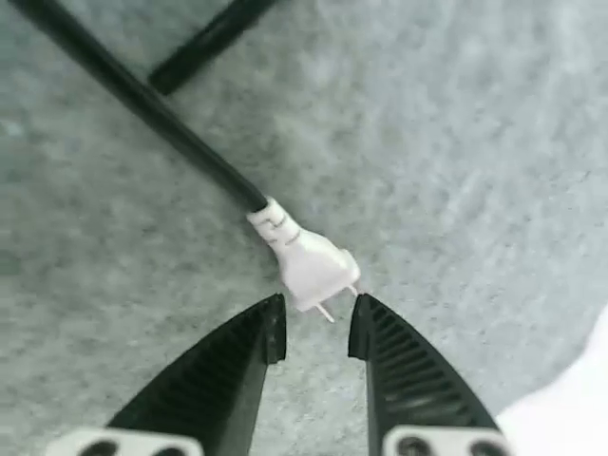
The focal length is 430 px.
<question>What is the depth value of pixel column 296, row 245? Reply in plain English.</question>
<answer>Estimated at 13.5 centimeters.</answer>
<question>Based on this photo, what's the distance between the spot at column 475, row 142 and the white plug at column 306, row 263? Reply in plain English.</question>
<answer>Looks like 8.9 centimeters.</answer>
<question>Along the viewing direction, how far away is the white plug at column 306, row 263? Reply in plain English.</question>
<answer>About 14.1 centimeters.</answer>
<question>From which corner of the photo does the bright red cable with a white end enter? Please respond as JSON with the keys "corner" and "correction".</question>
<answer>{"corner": "top left", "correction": "The cable with a white end is black, not bright red."}</answer>
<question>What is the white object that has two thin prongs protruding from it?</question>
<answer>An electrical plug</answer>
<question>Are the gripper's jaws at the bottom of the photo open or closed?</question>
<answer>The gripper's jaws are open, with a gap between their tips.</answer>
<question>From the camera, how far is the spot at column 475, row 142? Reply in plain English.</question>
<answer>Approximately 17.4 centimeters.</answer>
